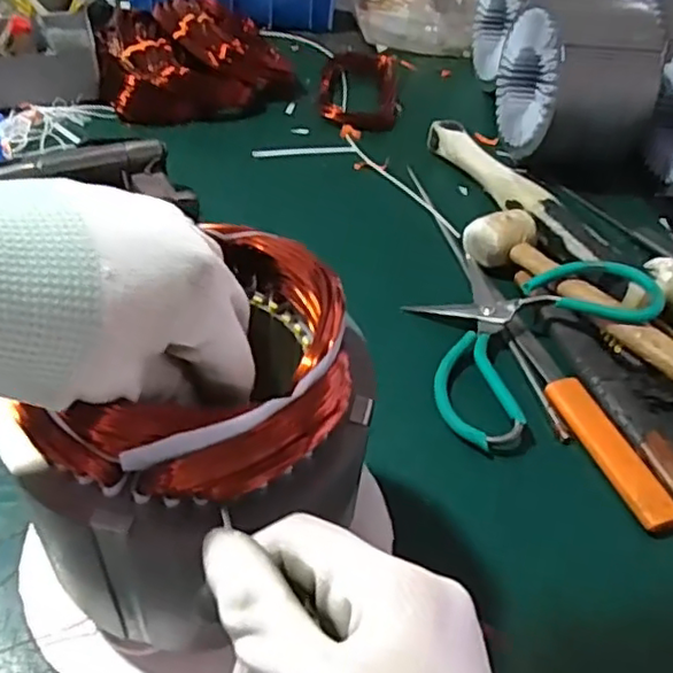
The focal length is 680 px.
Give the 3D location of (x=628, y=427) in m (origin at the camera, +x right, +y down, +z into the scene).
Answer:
(0.195, 0.061, 0.455)

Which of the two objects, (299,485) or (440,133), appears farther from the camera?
(440,133)

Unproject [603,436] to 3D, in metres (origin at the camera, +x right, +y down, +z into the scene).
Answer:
(0.177, 0.067, 0.452)

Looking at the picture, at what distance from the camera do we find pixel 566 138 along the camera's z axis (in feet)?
2.236

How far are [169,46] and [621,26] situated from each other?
1.570 ft

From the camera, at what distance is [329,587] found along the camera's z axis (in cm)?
21.8

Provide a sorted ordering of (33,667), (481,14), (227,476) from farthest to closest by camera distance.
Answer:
(481,14) → (33,667) → (227,476)

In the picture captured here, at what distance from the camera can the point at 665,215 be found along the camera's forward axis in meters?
0.716

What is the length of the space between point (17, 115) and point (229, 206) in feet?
0.798

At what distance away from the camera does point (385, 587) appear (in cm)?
21.1

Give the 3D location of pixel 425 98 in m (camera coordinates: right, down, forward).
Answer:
(0.111, -0.298, 0.855)

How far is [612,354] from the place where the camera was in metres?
0.510

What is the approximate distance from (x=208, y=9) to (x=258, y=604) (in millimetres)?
789

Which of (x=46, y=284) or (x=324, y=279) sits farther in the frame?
(x=324, y=279)

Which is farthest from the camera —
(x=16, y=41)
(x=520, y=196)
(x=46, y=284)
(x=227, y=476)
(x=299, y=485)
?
(x=16, y=41)

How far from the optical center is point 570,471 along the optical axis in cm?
44.4

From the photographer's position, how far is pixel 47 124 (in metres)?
0.714

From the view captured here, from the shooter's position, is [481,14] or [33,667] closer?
[33,667]

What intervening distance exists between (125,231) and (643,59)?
1.964 ft

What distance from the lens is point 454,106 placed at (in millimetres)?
858

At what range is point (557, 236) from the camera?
0.576 meters

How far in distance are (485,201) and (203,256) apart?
51.0 centimetres

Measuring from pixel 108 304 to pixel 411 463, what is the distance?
0.909ft
